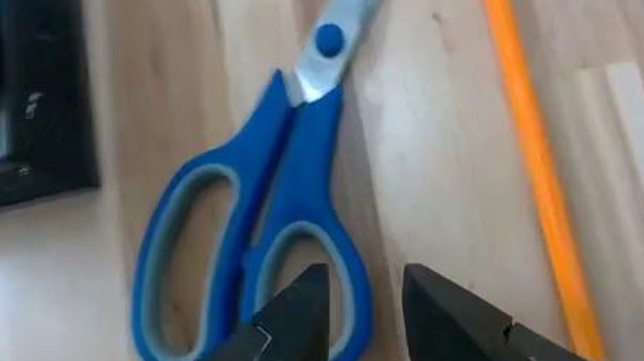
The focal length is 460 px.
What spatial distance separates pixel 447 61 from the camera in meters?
0.15

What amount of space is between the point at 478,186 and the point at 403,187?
0.02 metres

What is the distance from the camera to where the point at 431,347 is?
79 mm

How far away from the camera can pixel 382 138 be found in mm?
148

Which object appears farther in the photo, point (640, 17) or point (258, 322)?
point (640, 17)

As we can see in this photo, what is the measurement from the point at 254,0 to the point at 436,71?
69mm

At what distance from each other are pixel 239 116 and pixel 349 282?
0.07 m

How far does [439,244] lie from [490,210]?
0.02 metres

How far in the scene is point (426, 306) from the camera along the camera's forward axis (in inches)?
3.17

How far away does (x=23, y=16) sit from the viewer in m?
0.15

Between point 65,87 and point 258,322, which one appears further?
point 65,87

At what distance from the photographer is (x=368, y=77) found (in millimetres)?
153

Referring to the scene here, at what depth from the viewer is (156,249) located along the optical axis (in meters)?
0.15

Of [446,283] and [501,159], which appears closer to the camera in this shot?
[446,283]

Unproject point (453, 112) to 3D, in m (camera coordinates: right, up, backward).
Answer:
(0.042, 0.021, -0.146)

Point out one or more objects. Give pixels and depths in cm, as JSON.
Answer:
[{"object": "blue-handled scissors", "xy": [274, 215], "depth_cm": 14.2}]

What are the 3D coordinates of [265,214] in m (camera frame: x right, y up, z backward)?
(-0.018, -0.011, -0.146)

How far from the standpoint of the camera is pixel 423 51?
152mm
